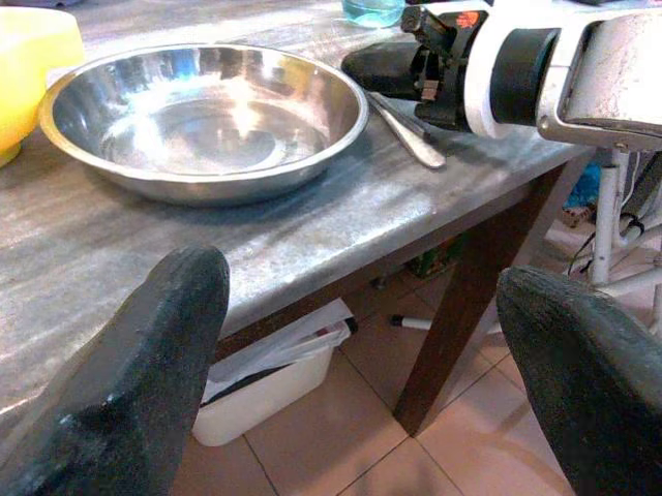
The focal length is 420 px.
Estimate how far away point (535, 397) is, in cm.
8.4
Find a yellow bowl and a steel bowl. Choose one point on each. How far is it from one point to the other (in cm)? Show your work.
Yellow bowl: at (39, 40), depth ≈ 19.7 cm
Steel bowl: at (189, 124), depth ≈ 25.4 cm
Offset in the image plane ≈ 5.6 cm
Depth offset = 25.4 − 19.7 = 5.7 cm
Distance = √(offset in the image plane² + depth offset²) = √(5.6² + 5.7²) = 8.0 cm
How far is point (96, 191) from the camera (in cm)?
20.8
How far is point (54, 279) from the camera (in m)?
0.168
